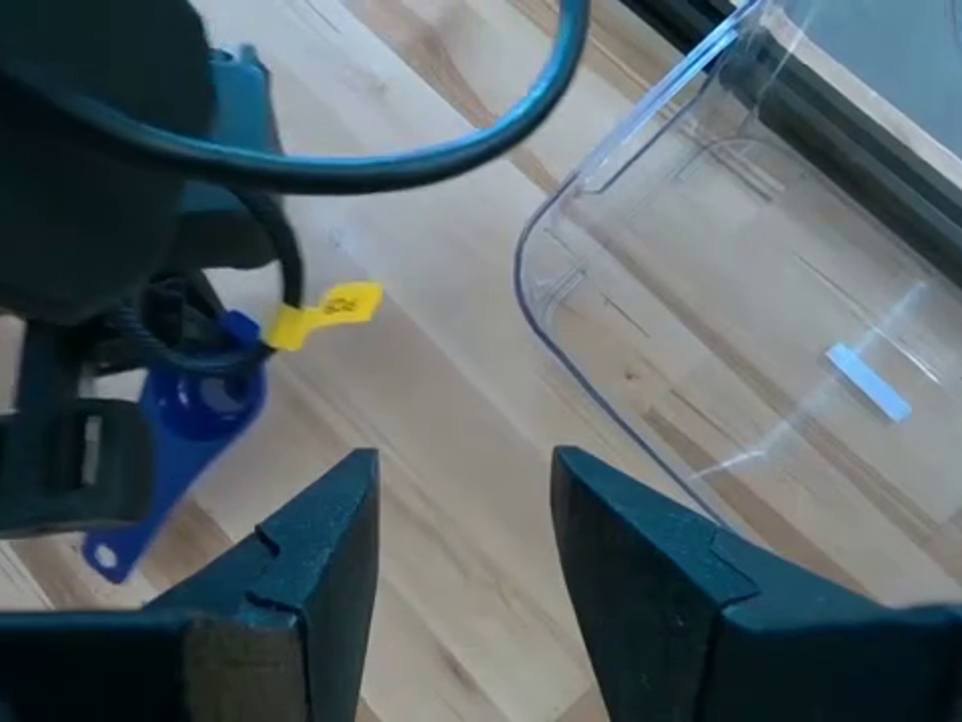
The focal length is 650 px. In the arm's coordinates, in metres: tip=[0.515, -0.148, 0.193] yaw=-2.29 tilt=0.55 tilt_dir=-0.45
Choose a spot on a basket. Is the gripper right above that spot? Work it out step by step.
Basket: pixel (762, 301)
Going straight down, the gripper lands at: (501, 474)
Error right in the image ≈ 0.119 m
Error up in the image ≈ 0.077 m
Image right, in the arm's axes = (cos(yaw), sin(yaw)) = (cos(-2.29), sin(-2.29)) = (-0.659, -0.752)
Image up, in the arm's axes = (-sin(yaw), cos(yaw)) = (0.752, -0.659)
Move = error right · image right + error up · image up = 0.119 · (-0.659, -0.752) + 0.077 · (0.752, -0.659) = (-0.021, -0.140) m
Target = tip + move = (0.515, -0.148) + (-0.021, -0.140) = (0.494, -0.288) m
Length of the move = √((-0.021)² + (-0.140)²) = 0.142 m
Lined up (within 0.02 m)? 0.142 ≥ 0.02, so no
